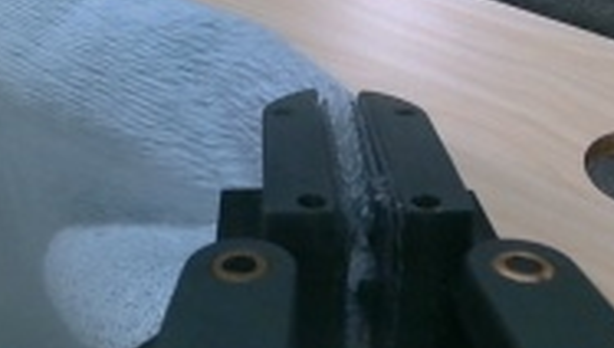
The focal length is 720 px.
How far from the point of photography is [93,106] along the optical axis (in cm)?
14.6

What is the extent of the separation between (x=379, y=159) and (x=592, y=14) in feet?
4.906

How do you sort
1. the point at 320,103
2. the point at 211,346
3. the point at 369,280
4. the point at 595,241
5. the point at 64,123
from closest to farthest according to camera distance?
the point at 211,346, the point at 369,280, the point at 320,103, the point at 64,123, the point at 595,241

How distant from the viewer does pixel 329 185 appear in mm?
84

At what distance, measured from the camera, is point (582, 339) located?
63 mm

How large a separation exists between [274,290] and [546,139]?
33.0cm

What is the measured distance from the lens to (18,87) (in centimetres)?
16.0

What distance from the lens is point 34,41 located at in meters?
0.160

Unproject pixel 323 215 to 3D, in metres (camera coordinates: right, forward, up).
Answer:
(0.002, 0.079, -0.004)

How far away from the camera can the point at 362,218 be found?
94 mm

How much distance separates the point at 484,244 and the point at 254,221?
0.027m

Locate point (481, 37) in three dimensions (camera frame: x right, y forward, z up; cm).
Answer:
(10.5, 43.0, 8.3)

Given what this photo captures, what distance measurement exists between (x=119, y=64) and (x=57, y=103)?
1.8 cm

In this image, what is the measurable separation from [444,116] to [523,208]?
0.234 ft

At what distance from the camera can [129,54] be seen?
148 millimetres

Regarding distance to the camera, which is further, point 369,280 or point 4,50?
point 4,50

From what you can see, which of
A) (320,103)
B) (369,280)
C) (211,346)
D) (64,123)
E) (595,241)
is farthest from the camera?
(595,241)

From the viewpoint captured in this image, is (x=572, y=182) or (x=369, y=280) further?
(x=572, y=182)

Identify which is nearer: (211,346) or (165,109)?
(211,346)

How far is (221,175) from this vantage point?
0.129 meters

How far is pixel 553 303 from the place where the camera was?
68mm

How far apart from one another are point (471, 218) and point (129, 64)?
0.090 meters

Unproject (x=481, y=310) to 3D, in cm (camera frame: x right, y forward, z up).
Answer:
(1.7, 7.1, -1.3)
